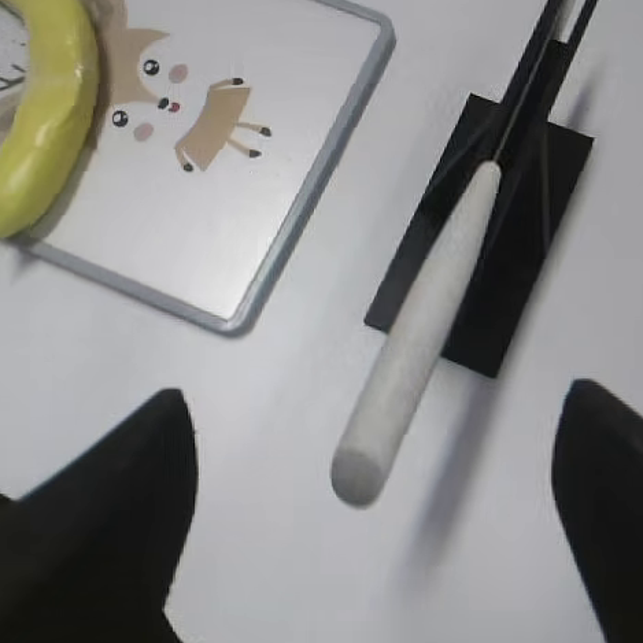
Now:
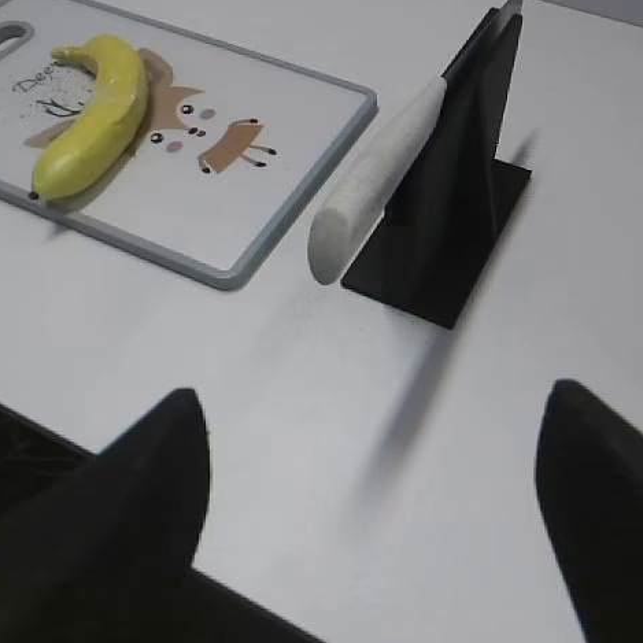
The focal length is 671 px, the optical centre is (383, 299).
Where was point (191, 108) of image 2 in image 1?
[156, 66]
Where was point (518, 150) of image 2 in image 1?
[573, 103]
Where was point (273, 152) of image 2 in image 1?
[267, 133]
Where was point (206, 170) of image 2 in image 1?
[187, 167]
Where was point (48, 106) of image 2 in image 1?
out of view
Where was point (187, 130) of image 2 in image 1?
[156, 104]
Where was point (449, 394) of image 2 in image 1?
[493, 465]
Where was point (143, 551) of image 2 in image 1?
on the gripper
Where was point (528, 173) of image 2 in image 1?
[590, 142]
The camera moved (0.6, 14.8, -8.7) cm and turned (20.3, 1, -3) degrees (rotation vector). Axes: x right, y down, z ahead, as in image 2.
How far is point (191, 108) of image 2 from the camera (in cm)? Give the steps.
Match in image 1: (156, 66)
Lens distortion: small
Corrected for the turn = (156, 66) rotated by (-20.3, -1, 3) degrees = (162, 301)
Parallax in y = 301 − 108 = 193 px
Pixels from centre = 301 − 299 = 2 px
Depth = (focal length × move down − pixels from centre × move ahead) / parallax = (671 × 14.8 − 2 × (-8.7)) / 193 = (9930.8 − (-17.4)) / 193 = 9948.2 / 193 = 51.5 cm
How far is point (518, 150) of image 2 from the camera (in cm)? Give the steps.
Match in image 1: (573, 103)
Lens distortion: small
Corrected for the turn = (573, 103) rotated by (-20.3, -1, 3) degrees = (557, 356)
Parallax in y = 356 − 150 = 206 px
Pixels from centre = 356 − 299 = 57 px
Depth = (focal length × move down − pixels from centre × move ahead) / parallax = (671 × 14.8 − 57 × (-8.7)) / 206 = (9930.8 − (-495.9)) / 206 = 10426.7 / 206 = 50.6 cm
